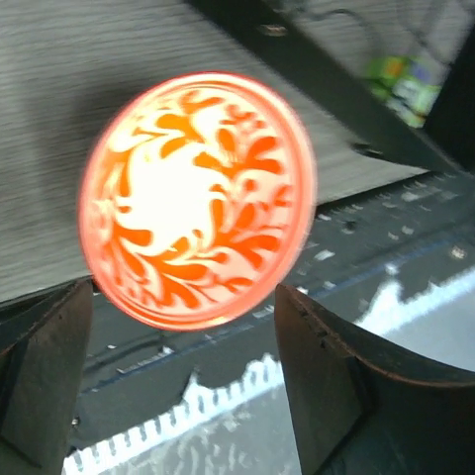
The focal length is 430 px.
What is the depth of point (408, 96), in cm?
27.6
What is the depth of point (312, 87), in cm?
21.5
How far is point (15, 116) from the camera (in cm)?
19.4
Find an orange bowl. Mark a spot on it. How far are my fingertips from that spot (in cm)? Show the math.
Where the fingertips would meet: at (181, 291), depth ≈ 14.9 cm
Orange bowl: at (196, 200), depth ≈ 23.3 cm
Ahead = object depth - fingertip depth = 23.3 - 14.9 = 8.4 cm
Right of the fingertips ≈ 0.7 cm
Down from the fingertips ≈ -3.9 cm
Total distance = sqrt(ahead^2 + right^2 + down^2) = sqrt(8.4^2 + 0.7^2 + (-3.9)^2) = 9.3 cm
